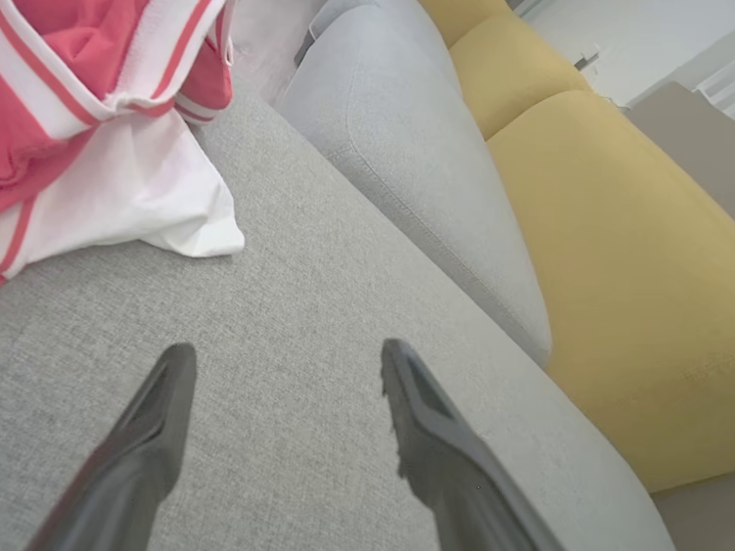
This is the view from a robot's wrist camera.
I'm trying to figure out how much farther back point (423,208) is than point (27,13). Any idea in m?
Approximately 0.555 m.
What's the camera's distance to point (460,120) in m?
Approximately 1.250 m.
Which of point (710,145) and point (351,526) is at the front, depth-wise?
Point (351,526).
